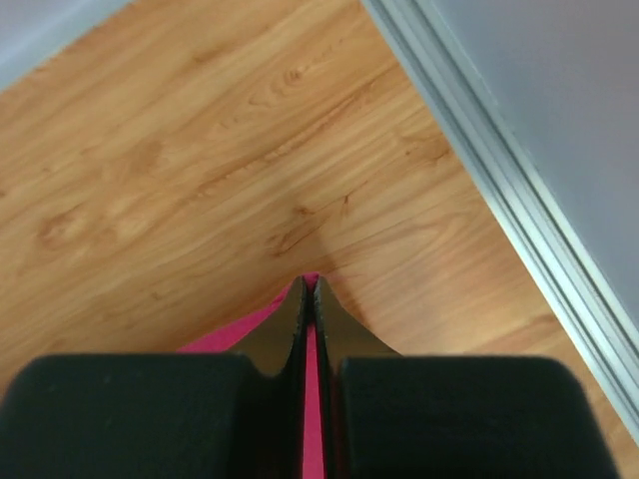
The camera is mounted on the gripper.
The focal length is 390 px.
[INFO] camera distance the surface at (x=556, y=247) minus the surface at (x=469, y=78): -5.0 centimetres
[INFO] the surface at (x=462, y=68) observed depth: 37.5 centimetres
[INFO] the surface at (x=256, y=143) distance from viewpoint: 35.2 centimetres
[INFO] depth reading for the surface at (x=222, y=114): 35.6 centimetres
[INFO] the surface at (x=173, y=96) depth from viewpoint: 36.2 centimetres
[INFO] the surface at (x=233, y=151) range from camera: 35.5 centimetres
